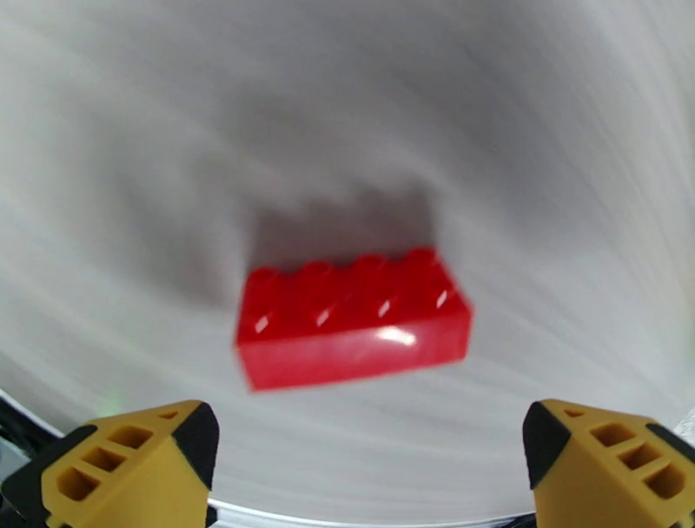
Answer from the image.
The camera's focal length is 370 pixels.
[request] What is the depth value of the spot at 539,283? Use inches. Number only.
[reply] 5.3
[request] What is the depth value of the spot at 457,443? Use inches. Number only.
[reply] 7.4
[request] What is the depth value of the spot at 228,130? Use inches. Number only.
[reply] 3.5
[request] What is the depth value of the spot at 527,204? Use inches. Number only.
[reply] 4.5
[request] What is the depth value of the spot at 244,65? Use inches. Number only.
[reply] 3.2
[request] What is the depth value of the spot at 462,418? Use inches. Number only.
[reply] 6.8
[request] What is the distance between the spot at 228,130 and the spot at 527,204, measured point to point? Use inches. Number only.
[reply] 3.8
